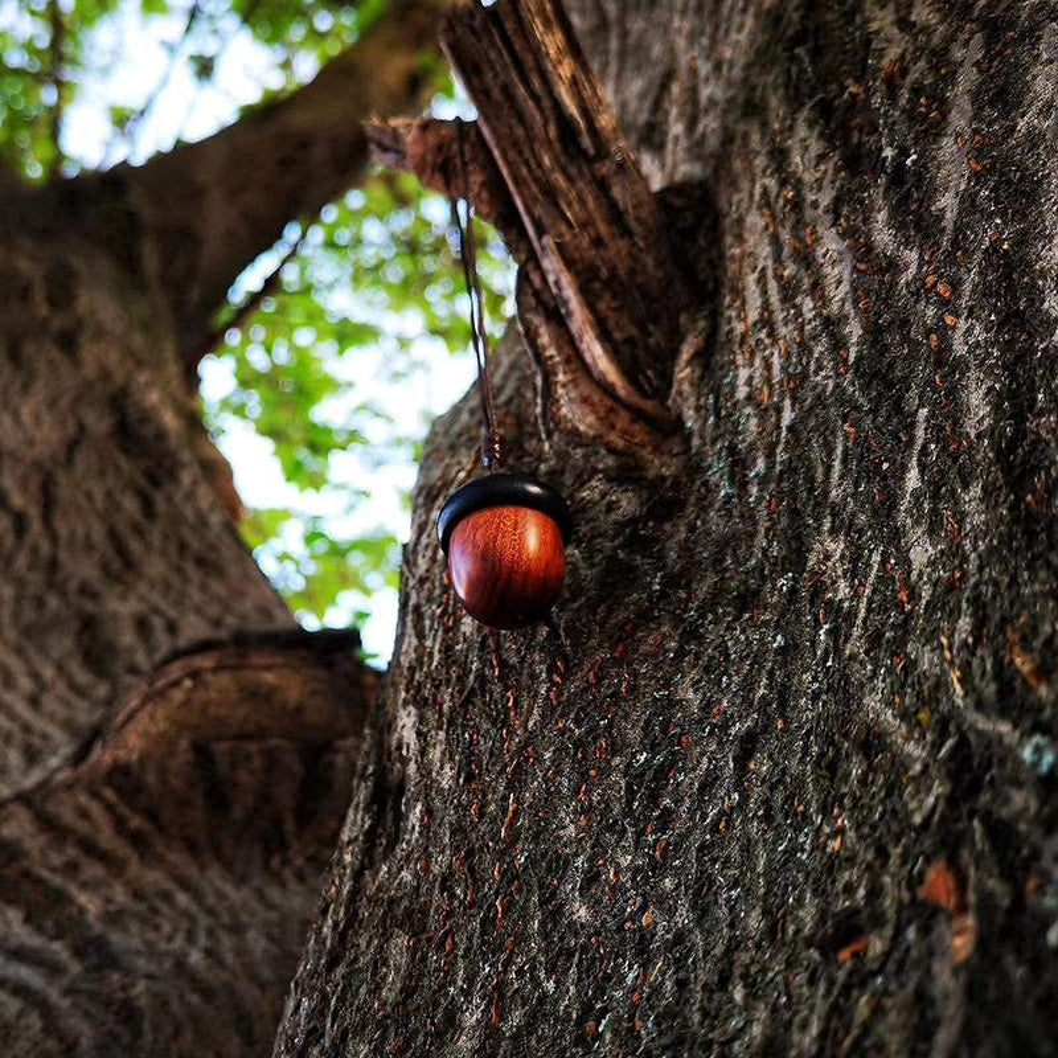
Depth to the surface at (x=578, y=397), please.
45.0 centimetres.
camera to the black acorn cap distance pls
Close to 39.5 centimetres.
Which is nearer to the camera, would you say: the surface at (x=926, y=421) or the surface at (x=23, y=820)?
the surface at (x=926, y=421)
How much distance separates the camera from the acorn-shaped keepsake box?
The acorn-shaped keepsake box sits about 38.6 centimetres away.
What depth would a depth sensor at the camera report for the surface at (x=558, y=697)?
It's 39.9 centimetres away.
